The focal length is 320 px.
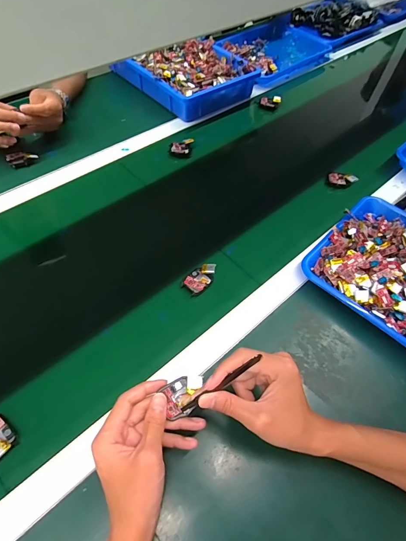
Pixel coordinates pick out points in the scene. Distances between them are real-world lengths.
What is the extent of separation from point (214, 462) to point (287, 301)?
9.45 inches

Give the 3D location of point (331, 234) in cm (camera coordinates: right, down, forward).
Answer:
(21.0, -5.7, 52.7)

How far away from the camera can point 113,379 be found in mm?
430

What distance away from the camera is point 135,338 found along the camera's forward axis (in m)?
0.453

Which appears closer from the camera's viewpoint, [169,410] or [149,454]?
[149,454]

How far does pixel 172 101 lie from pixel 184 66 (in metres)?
0.132

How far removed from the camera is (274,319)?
46.6cm

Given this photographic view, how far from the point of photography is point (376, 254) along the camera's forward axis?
1.632ft

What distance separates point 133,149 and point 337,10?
943 millimetres

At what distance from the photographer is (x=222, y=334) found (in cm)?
58.3

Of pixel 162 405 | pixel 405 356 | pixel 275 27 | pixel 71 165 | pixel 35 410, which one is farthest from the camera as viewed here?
pixel 275 27

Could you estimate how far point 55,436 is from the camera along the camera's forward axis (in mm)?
382

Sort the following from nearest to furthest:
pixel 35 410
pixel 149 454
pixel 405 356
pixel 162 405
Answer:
pixel 149 454 < pixel 162 405 < pixel 35 410 < pixel 405 356

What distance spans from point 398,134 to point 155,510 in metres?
0.854

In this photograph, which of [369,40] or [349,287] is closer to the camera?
[349,287]

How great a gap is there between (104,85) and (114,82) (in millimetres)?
29

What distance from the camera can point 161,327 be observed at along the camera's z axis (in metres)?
0.462

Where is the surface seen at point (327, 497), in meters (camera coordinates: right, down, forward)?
(0.136, 0.250, 0.345)

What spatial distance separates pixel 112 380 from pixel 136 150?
1.549ft

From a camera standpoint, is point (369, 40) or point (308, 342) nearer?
point (308, 342)

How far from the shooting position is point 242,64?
0.806 meters

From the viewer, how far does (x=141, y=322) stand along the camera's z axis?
0.462 meters

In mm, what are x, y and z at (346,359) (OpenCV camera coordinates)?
(199, 125, 443)
